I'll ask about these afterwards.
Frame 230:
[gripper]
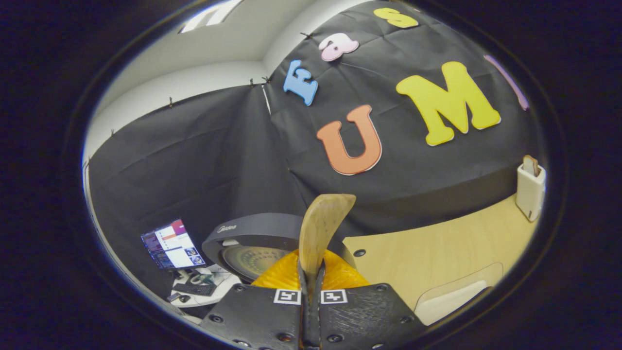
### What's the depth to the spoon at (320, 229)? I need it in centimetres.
Around 9.9 cm

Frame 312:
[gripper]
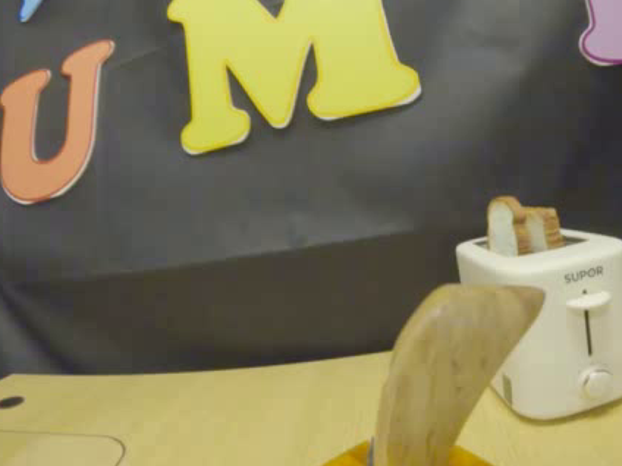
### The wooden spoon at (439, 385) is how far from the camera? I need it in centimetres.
Around 9.4 cm

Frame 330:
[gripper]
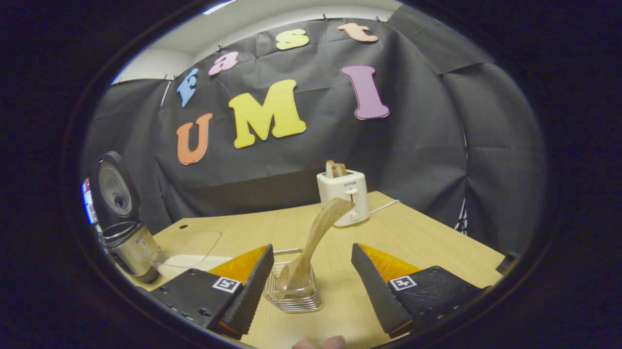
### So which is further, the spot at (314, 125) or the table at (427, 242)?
The spot at (314, 125)

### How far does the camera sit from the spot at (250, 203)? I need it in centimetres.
Around 72.3 cm

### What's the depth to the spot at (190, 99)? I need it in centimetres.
Around 66.0 cm

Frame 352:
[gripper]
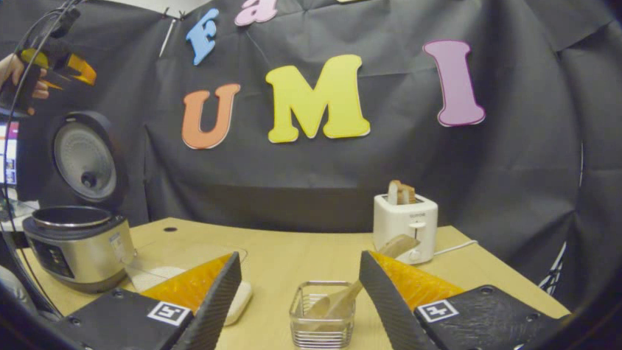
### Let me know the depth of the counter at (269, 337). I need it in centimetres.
Around 26.7 cm

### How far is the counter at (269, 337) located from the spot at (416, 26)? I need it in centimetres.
Around 98.3 cm

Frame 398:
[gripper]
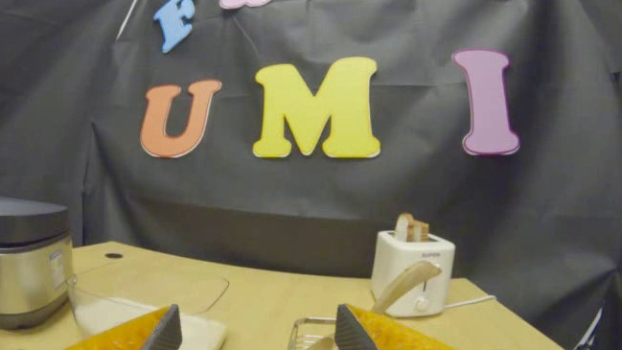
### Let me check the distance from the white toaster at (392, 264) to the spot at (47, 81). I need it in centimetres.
Around 135.3 cm

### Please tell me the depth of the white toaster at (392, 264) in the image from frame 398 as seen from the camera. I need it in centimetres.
Around 55.5 cm

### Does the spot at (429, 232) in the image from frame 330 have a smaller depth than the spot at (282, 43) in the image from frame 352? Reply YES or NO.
YES

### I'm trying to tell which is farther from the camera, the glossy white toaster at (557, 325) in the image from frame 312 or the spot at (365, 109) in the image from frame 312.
The spot at (365, 109) in the image from frame 312

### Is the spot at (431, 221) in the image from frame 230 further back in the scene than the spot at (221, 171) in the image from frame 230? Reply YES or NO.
NO

